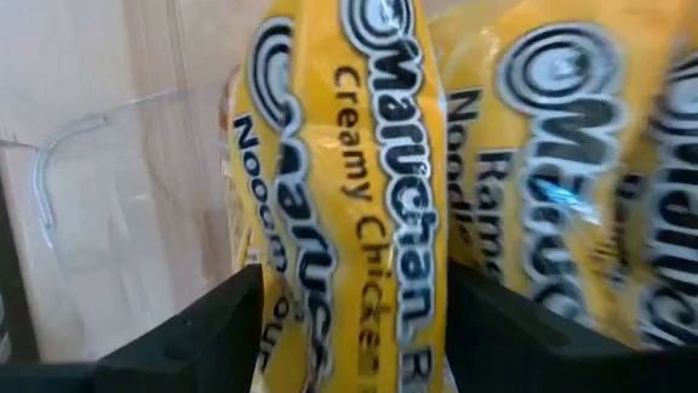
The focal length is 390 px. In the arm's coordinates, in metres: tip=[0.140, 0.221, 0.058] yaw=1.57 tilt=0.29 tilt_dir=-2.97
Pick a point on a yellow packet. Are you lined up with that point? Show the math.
Yellow packet: pixel (347, 215)
Spot straight below the gripper: (347, 280)
Gap right in the image ≈ -0.001 m
Gap up in the image ≈ 0.021 m
Image right, in the arm's axes = (cos(yaw), sin(yaw)) = (cos(1.57), sin(1.57)) = (0.001, 1.000)
Image up, in the arm's axes = (-sin(yaw), cos(yaw)) = (-1.000, 0.001)
Move = gap right · image right + gap up · image up = -0.001 · (0.001, 1.000) + 0.021 · (-1.000, 0.001) = (-0.021, -0.001) m
Goal = tip + move = (0.140, 0.221) + (-0.021, -0.001) = (0.119, 0.220) m
Length of the move = √((-0.021)² + (-0.001)²) = 0.021 m
Lined up (within 0.02 m)? 0.021 ≥ 0.02, so no
